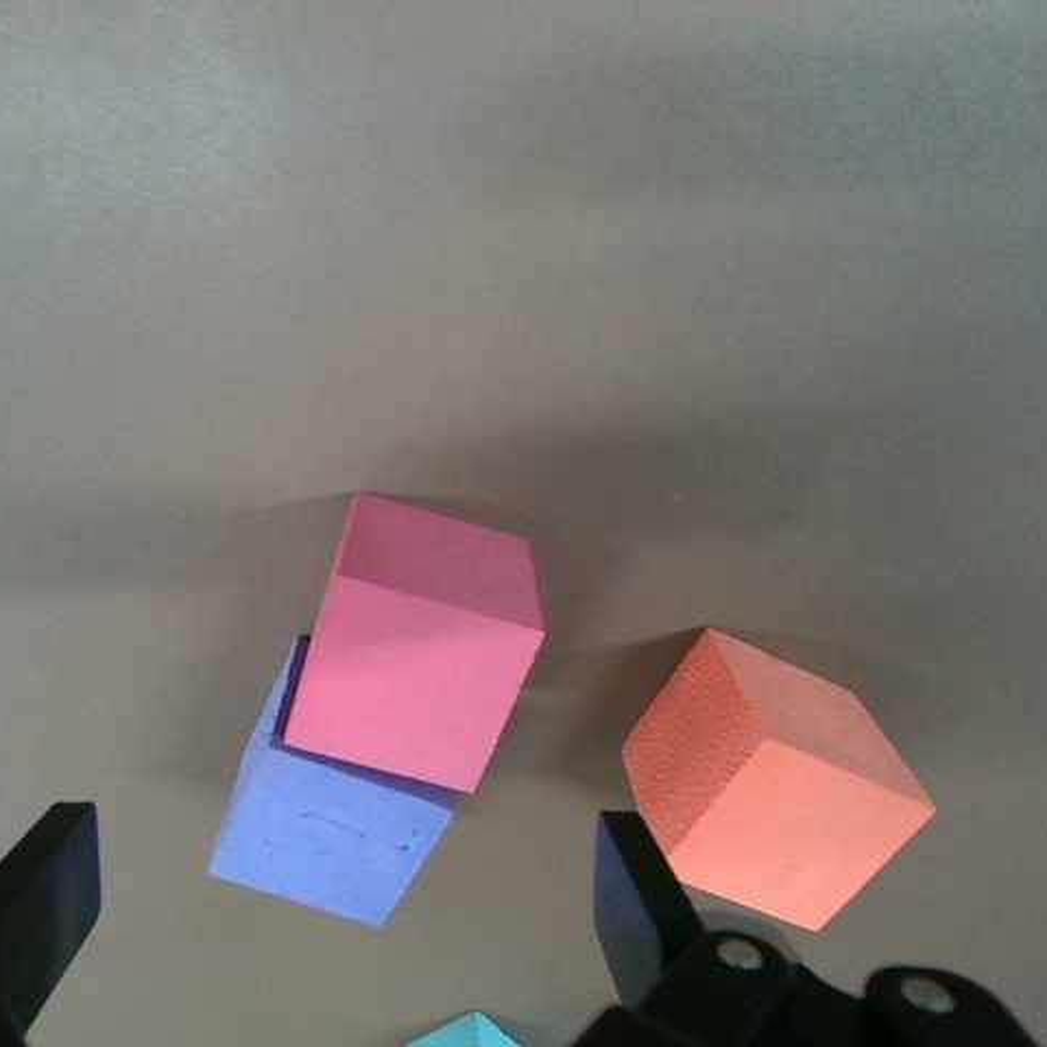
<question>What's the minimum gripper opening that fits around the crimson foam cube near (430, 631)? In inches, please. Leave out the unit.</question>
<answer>2.3</answer>
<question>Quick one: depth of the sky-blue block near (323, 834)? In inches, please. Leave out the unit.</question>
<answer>10.4</answer>
